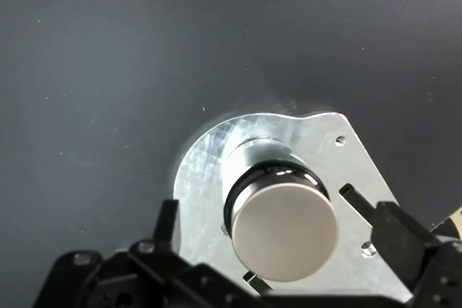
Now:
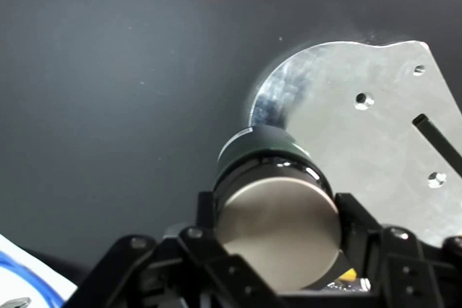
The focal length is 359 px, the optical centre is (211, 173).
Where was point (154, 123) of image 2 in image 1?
[74, 194]
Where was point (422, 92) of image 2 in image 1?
[345, 162]
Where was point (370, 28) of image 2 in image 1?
[291, 99]
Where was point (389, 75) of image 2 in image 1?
[311, 146]
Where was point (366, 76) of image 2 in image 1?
[289, 146]
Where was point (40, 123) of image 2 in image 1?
out of view
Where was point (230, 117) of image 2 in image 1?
[154, 187]
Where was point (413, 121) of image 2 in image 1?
[340, 191]
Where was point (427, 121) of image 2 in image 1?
[354, 191]
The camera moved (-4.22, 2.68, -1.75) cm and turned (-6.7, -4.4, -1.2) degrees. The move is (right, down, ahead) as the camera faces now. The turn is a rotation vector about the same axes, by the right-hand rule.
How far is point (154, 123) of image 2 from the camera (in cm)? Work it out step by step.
Same point in image 1: (74, 194)
Lens distortion: small
With the camera's turn undone = (74, 194) rotated by (6.7, 4.4, 1.2) degrees = (105, 149)
Shift in x = 105 − 154 = -49 px
Pixels from centre = 105 − 211 = -106 px
Depth = (focal length × move right − pixels from centre × move ahead) ÷ shift = (359 × (-4.22) − (-106) × (-1.75)) ÷ (-49) = (-1514.98 − 185.5) ÷ (-49) = -1700.48 ÷ (-49) = 34.7 cm
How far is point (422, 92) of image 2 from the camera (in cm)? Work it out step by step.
Same point in image 1: (345, 162)
Lens distortion: small
With the camera's turn undone = (345, 162) rotated by (6.7, 4.4, 1.2) degrees = (380, 122)
Shift in x = 380 − 422 = -42 px
Pixels from centre = 380 − 211 = 169 px
Depth = (focal length × move right − pixels from centre × move ahead) ÷ shift = (359 × (-4.22) − 169 × (-1.75)) ÷ (-42) = (-1514.98 − (-295.75)) ÷ (-42) = -1219.23 ÷ (-42) = 29.0 cm
